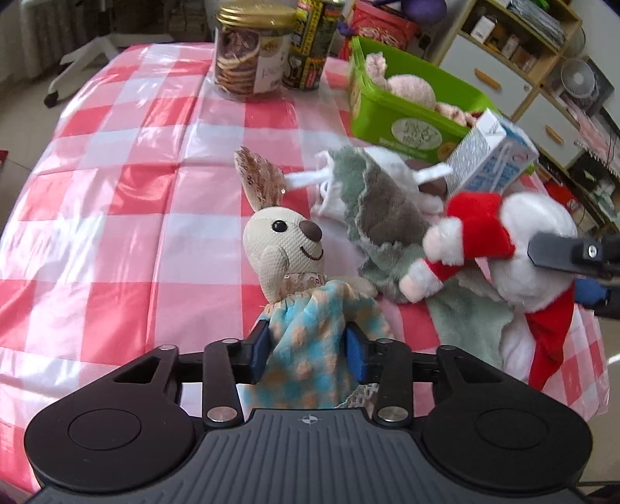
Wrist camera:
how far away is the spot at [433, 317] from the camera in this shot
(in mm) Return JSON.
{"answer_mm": 206}

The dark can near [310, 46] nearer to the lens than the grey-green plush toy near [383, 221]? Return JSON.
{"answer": false}

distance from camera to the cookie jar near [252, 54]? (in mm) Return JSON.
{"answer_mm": 235}

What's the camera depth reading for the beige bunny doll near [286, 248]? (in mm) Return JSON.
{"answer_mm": 149}

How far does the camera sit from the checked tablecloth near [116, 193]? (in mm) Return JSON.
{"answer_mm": 197}

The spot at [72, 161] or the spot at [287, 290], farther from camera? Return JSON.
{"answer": "spot at [72, 161]"}

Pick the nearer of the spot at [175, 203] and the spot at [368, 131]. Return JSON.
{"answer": "spot at [175, 203]"}

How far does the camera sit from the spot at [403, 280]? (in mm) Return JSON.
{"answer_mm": 188}

